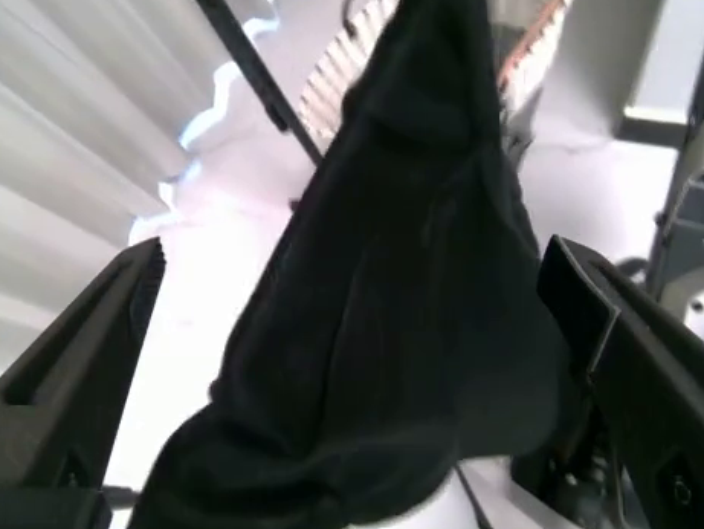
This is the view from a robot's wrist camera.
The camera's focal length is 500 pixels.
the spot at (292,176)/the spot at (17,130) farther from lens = spot at (292,176)
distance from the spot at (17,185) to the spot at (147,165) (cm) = 35.7
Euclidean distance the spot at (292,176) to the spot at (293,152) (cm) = 8.5
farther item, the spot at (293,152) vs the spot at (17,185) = spot at (293,152)
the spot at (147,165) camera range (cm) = 132.1
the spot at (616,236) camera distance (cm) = 115.6
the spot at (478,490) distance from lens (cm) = 101.3
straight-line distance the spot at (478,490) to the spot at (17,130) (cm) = 122.2
